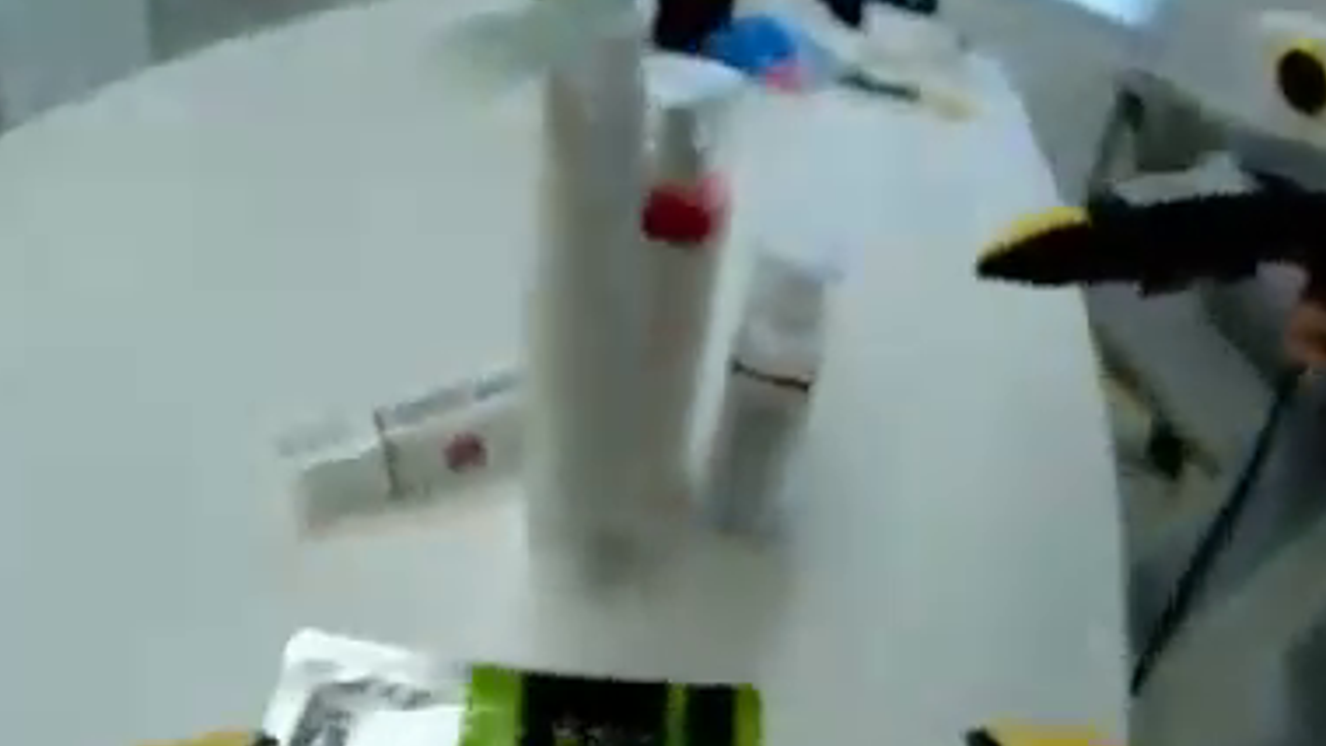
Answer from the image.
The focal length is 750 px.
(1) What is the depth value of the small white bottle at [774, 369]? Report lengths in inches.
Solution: 9.1 in
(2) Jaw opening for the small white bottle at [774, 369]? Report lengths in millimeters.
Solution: 28 mm
